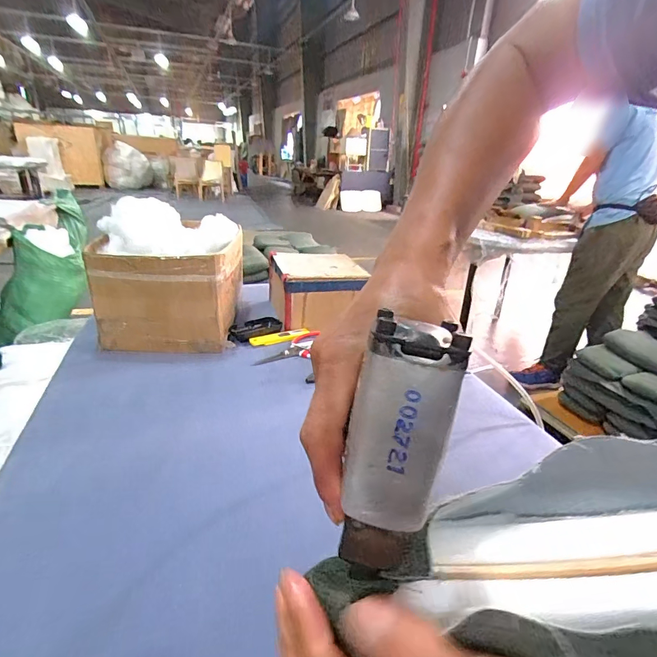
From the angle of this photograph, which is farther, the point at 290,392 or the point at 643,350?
the point at 643,350

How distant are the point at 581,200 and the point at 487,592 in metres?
2.59

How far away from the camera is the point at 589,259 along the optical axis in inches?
80.48

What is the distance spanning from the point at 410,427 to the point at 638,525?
0.527 ft

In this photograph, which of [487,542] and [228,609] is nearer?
[487,542]

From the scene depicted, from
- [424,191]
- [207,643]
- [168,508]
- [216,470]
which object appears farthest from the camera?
[216,470]

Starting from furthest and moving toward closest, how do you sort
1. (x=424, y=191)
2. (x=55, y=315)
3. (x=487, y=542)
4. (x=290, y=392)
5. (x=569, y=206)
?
(x=569, y=206), (x=55, y=315), (x=290, y=392), (x=424, y=191), (x=487, y=542)

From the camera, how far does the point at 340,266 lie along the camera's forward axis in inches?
39.27

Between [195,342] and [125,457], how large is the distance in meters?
0.33

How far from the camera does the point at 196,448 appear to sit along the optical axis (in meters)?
0.53

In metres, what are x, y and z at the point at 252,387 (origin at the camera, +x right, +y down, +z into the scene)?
(-0.130, 0.100, 0.694)

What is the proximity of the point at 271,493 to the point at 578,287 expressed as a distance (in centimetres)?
209.0

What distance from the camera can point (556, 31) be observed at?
274 millimetres

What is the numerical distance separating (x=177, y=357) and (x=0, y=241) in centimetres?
147.5

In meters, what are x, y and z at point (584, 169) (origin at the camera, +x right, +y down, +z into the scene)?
(1.338, -0.833, 2.116)

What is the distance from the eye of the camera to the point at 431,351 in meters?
0.16

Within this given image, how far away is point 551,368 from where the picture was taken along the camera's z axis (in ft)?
7.34

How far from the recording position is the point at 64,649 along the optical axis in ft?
1.06

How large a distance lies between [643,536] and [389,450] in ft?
0.54

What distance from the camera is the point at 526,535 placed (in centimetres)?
22.0

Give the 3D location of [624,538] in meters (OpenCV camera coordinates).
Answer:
(0.160, 0.114, 0.220)

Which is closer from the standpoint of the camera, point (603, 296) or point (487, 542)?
point (487, 542)

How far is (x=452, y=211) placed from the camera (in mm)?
259
